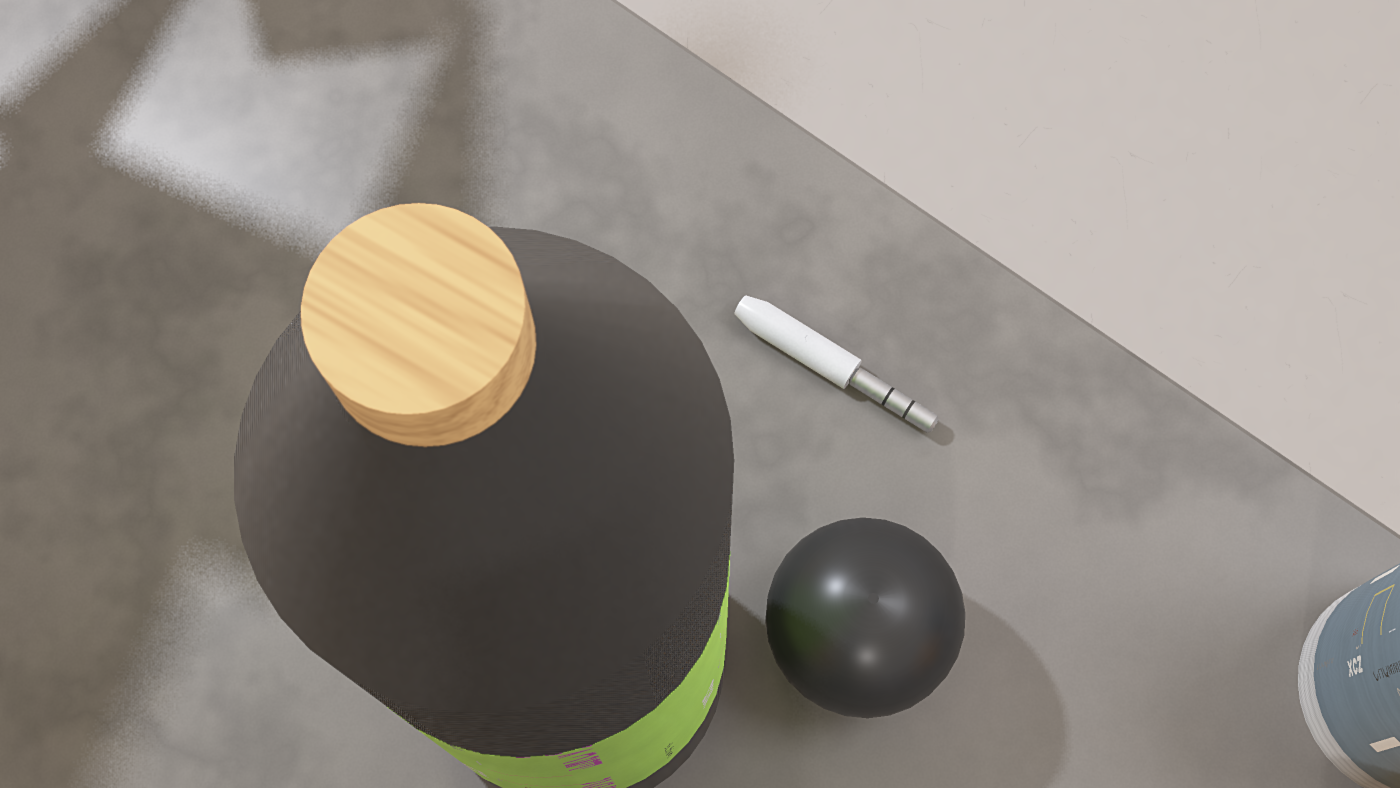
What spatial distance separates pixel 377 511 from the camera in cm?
27.0

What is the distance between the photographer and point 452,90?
593 millimetres

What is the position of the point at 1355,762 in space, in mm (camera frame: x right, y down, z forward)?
(187, 105, 512)

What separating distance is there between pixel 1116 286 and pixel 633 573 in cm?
108.5

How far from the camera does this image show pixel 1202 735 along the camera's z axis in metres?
0.530

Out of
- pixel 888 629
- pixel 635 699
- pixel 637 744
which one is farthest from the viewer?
pixel 888 629

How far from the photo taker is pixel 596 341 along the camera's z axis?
0.281 m

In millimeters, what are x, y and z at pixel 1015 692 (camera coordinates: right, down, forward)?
(94, 89, 534)

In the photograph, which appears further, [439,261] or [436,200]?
[436,200]

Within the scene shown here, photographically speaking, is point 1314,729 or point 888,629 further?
point 1314,729

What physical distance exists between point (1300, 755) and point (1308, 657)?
0.029 meters

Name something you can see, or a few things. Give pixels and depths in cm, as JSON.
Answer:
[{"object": "plug", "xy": [827, 359], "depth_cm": 55.4}, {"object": "ball", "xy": [865, 617], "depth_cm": 48.4}]

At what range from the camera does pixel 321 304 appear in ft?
0.789

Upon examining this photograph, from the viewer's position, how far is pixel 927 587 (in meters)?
0.491

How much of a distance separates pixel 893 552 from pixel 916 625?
0.069ft

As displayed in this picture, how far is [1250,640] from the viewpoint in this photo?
538mm

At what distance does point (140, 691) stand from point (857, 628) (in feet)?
0.713

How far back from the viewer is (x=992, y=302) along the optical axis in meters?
0.570
